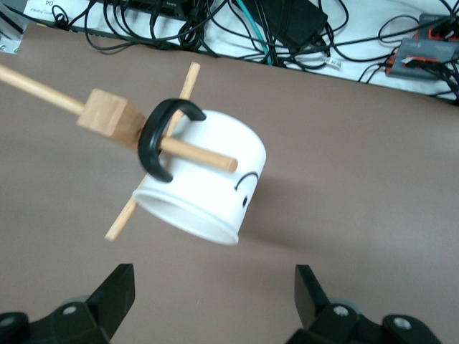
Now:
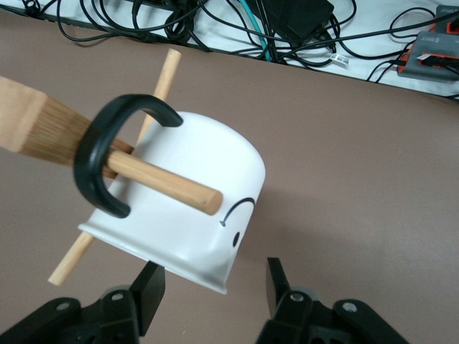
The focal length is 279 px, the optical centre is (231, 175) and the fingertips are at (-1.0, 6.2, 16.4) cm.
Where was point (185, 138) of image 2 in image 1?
[208, 129]
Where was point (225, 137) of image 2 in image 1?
[237, 127]
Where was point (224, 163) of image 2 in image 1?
[235, 146]
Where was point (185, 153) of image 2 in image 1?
[208, 139]
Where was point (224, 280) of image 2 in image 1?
[237, 230]
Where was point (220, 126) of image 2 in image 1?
[233, 119]
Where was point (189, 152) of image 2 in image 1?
[212, 138]
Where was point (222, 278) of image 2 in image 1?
[235, 227]
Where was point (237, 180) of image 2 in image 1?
[245, 158]
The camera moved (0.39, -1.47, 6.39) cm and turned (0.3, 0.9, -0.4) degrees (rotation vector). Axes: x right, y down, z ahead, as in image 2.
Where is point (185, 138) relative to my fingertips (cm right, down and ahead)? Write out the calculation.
In image 1: (208, 129)
Lens distortion: small
Without the rotation = (208, 129) rotated by (-0.3, -0.9, 0.4) degrees = (204, 130)
Disparity in x = 204 - 185 = 19 px
Pixels from centre = 204 - 231 = -27 px
Depth = (focal length * move right - pixels from centre * move ahead) / disparity = (279 * 0.39 - (-27) * 6.39) / 19 = (108.81 - (-172.53)) / 19 = 281.34 / 19 = 14.8 cm
Right of the camera = (x - centre x) * depth / focal length = (185 - 231) * 14.8 / 279 = -2.4 cm
Down from the camera = (y - centre y) * depth / focal length = (138 - 175) * 14.8 / 279 = -2.0 cm
Offset = (right, down, depth) - fingertips = (-2.4, -2.0, 14.8) - (-1.0, 6.2, 16.4) = (-1.4, -8.2, -1.6) cm
Between the fingers? no
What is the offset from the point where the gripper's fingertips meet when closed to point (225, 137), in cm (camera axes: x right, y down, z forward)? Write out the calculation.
In image 1: (237, 127)
Lens distortion: small
Without the rotation = (237, 127) rotated by (-0.3, -0.9, 0.4) degrees = (233, 129)
Disparity in x = 233 - 225 = 8 px, too small to triangulate
Depth ≈ 15.8 cm
Right of the camera = (x - centre x) * depth / focal length = (225 - 231) * 15.8 / 279 = -0.3 cm
Down from the camera = (y - centre y) * depth / focal length = (137 - 175) * 15.8 / 279 = -2.2 cm
Offset = (right, down, depth) - fingertips = (-0.3, -2.2, 15.8) - (-1.0, 6.2, 16.4) = (0.7, -8.4, -0.6) cm
Between the fingers? no
